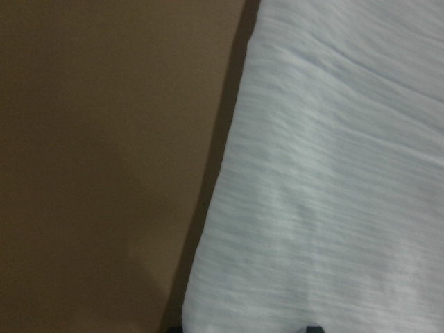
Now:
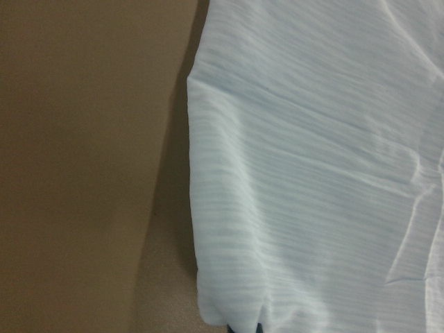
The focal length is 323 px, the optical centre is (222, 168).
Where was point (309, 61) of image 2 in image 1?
[392, 21]
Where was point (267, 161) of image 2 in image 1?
[340, 140]
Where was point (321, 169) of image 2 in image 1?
[403, 152]
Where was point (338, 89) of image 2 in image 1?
[425, 56]
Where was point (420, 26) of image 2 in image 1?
out of view
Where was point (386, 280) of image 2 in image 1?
out of view
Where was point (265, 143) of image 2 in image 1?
[339, 118]
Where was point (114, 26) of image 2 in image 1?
out of view
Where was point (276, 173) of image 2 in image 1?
[350, 155]
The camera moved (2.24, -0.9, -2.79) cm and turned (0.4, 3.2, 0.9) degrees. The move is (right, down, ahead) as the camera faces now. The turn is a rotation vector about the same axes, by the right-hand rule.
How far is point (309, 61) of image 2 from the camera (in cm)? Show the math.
Match in image 1: (392, 21)
Lens distortion: small
Corrected for the turn = (392, 21) rotated by (-0.4, -3.2, -0.9) degrees = (367, 25)
Disparity in x = 367 - 309 = 58 px
Pixels from centre = 367 - 222 = 145 px
Depth = (focal length * move right - pixels from centre * move ahead) / disparity = (323 * 2.24 - 145 * (-2.79)) / 58 = (723.52 - (-404.55)) / 58 = 1128.07 / 58 = 19.4 cm
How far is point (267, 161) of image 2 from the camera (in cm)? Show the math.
Match in image 1: (340, 140)
Lens distortion: small
Corrected for the turn = (340, 140) rotated by (-0.4, -3.2, -0.9) degrees = (319, 141)
Disparity in x = 319 - 267 = 52 px
Pixels from centre = 319 - 222 = 97 px
Depth = (focal length * move right - pixels from centre * move ahead) / disparity = (323 * 2.24 - 97 * (-2.79)) / 52 = (723.52 - (-270.63)) / 52 = 994.15 / 52 = 19.1 cm
